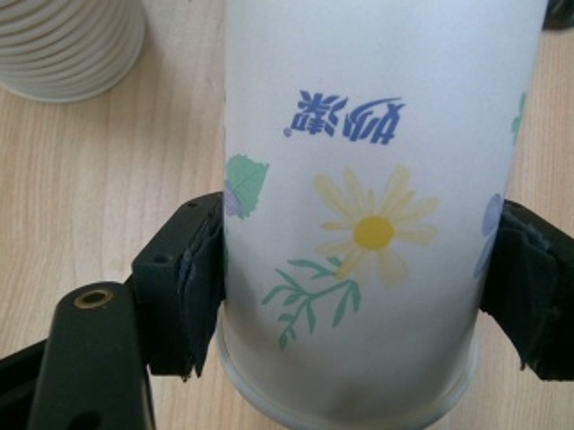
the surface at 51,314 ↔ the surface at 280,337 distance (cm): 14.1
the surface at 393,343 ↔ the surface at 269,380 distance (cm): 2.3
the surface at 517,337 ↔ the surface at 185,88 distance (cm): 15.9
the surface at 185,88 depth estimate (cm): 17.6
